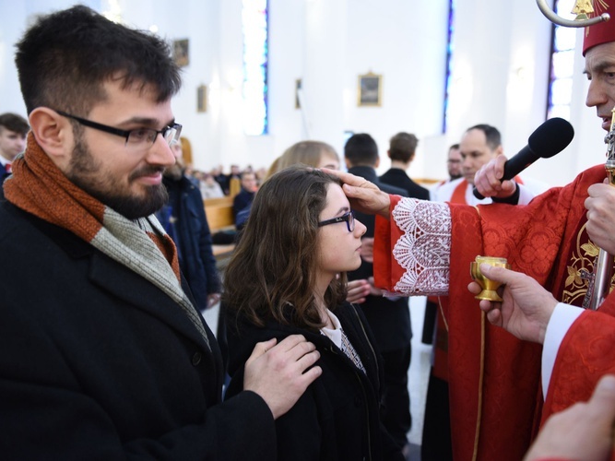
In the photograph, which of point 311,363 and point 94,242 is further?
point 311,363

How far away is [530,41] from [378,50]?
6737mm

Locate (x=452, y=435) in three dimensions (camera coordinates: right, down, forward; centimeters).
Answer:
(51, 73, 177)

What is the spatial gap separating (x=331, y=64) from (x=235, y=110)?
8339 mm

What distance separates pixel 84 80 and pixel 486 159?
12.0 ft

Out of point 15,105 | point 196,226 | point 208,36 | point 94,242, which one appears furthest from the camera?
point 208,36

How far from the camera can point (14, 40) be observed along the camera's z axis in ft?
19.5

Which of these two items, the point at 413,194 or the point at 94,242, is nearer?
the point at 94,242

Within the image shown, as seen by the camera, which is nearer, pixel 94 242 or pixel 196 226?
pixel 94 242

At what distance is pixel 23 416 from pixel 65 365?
4.1 inches

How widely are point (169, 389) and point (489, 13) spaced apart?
12.9 m

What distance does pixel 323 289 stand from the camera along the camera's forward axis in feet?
5.74

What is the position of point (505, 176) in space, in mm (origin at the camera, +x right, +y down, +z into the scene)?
(721, -196, 1821)

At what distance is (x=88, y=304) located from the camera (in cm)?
105

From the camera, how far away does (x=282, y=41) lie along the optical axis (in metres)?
17.1

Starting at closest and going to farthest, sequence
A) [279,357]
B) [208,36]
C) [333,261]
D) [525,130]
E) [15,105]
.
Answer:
[279,357] → [333,261] → [15,105] → [525,130] → [208,36]

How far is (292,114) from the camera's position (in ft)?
56.1

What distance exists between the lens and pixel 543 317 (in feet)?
4.24

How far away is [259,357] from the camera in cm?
140

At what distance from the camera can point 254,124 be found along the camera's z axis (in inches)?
698

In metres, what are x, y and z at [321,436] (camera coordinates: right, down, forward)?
(0.04, 0.59, 1.44)

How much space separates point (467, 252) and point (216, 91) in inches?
639

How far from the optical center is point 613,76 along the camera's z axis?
1469mm
